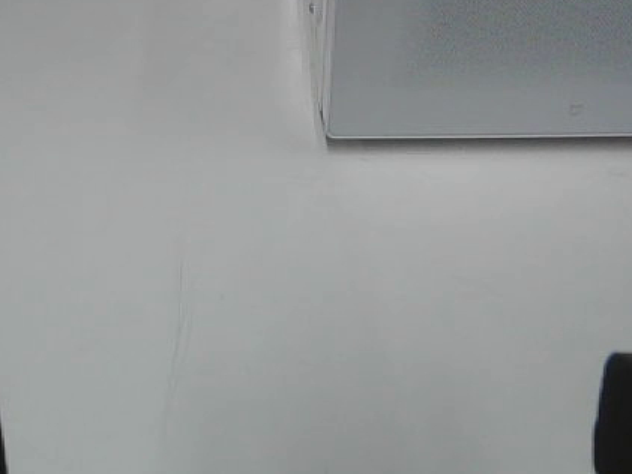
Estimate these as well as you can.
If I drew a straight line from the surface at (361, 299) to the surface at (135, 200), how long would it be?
16.2 cm
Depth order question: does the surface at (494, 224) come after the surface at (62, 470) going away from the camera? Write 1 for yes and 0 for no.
1
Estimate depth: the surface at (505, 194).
48.3 cm
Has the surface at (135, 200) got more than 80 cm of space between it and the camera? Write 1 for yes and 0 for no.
0
